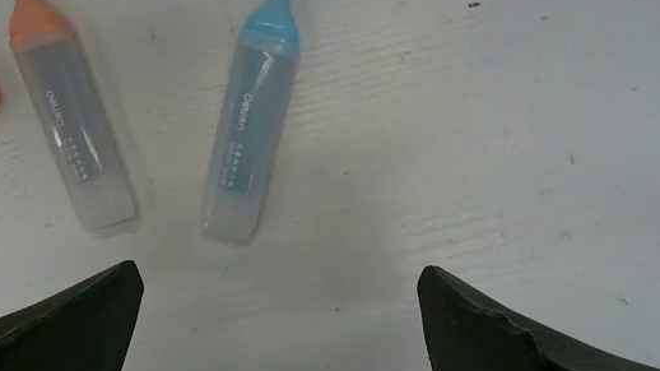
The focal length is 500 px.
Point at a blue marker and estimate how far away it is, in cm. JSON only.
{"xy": [264, 68], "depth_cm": 18.8}
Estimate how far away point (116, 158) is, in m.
0.200
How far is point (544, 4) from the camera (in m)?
0.194
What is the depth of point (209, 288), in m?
0.215
